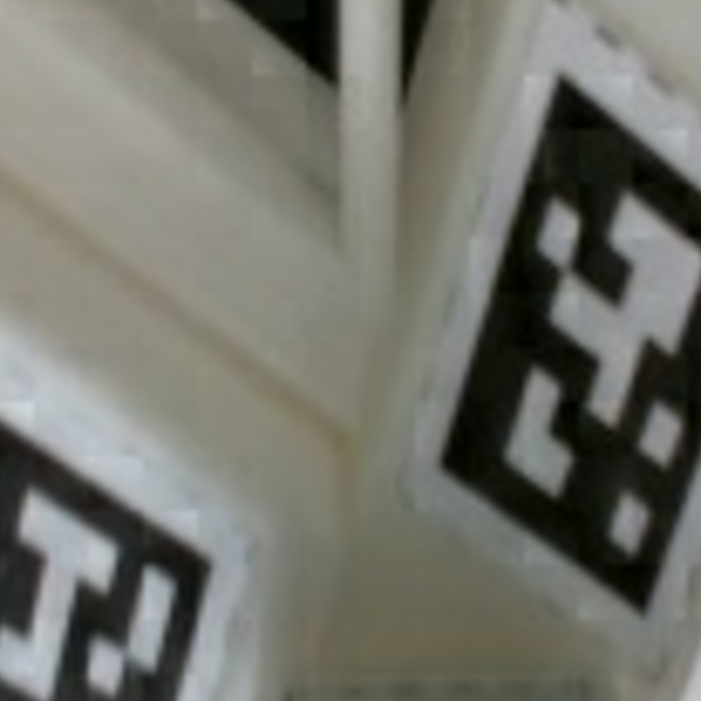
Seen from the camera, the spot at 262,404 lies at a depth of 0.10 m.
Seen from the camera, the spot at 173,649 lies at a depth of 0.09 m.
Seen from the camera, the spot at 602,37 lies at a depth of 0.09 m.
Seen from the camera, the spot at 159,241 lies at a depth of 0.10 m.
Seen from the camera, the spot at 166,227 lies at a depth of 0.10 m.
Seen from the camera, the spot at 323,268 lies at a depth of 0.10 m.
